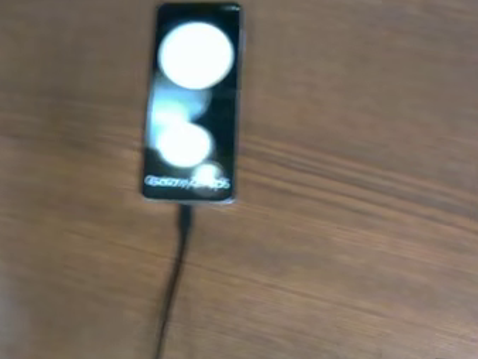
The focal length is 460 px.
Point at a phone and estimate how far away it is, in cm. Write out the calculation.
Position in the image: (195, 75)
Opposite edges: (148, 99), (238, 104)
Span in the image = sqrt((238 - 148)**2 + (104 - 99)**2) = 90 px
Real span ~ 7.0 cm
Distance = focal length * real span / span in the image = 460 * 7.0 / 90 = 35.8 cm
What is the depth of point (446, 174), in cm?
33.4
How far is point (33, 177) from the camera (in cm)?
35.7
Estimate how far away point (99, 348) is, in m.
0.325
